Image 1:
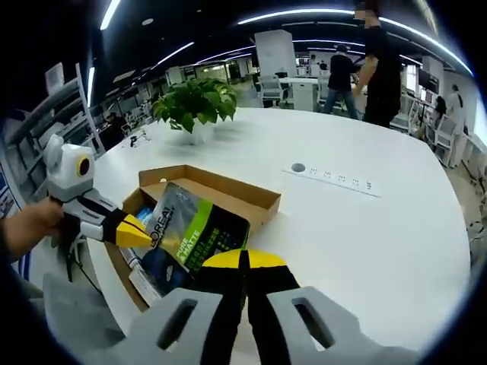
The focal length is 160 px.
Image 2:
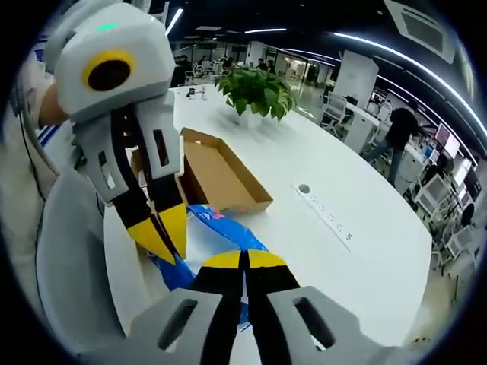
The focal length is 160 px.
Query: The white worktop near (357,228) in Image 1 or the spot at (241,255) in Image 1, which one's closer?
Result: The spot at (241,255) in Image 1.
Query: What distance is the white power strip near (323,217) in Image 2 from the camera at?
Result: Approximately 41.5 cm.
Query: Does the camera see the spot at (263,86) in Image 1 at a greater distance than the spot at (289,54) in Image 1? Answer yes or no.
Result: No.
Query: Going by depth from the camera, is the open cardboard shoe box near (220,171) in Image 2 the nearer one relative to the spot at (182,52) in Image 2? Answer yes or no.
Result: Yes.
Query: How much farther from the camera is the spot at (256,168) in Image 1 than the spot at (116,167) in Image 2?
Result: 38.8 cm.
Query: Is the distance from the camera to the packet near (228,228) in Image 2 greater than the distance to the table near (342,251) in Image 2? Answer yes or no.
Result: No.
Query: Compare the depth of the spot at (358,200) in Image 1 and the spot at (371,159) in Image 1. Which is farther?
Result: The spot at (371,159) in Image 1.
